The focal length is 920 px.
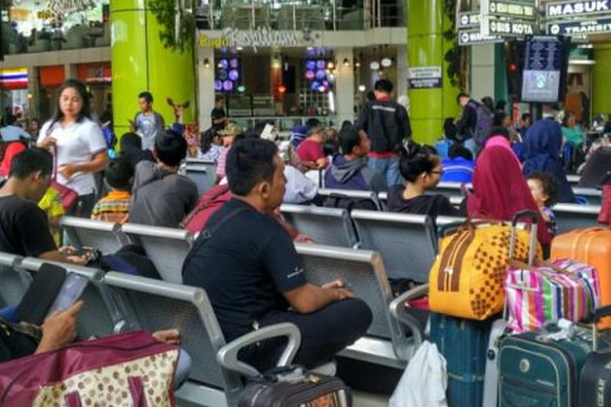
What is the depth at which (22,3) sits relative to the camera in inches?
1483

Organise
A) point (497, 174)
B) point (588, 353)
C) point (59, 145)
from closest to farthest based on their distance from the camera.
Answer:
1. point (588, 353)
2. point (497, 174)
3. point (59, 145)

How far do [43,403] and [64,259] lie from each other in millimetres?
1989

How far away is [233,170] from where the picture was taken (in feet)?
12.8

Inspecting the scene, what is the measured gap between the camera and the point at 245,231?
3.66 meters

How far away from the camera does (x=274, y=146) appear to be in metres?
3.96

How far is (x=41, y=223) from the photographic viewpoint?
4572 millimetres

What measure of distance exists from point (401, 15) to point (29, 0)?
1584cm

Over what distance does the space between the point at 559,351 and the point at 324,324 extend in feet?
3.24

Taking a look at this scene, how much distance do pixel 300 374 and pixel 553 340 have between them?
910mm

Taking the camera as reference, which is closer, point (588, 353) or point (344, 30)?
point (588, 353)

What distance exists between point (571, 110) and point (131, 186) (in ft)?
70.4

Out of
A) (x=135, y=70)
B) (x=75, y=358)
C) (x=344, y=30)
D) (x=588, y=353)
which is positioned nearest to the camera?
(x=75, y=358)

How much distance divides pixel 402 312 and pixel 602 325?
0.99m

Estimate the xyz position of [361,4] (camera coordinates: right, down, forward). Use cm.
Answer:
(193, -687, 3169)

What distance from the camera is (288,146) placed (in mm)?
9182

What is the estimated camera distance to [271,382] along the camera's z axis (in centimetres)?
320

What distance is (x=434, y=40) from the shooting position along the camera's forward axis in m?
19.5

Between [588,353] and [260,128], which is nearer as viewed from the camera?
[588,353]

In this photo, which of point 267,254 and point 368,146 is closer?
point 267,254

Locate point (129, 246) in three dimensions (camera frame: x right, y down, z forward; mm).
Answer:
(-969, 235, 5051)

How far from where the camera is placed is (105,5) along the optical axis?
111ft

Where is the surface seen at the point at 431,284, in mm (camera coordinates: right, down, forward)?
(517, 333, 3766)
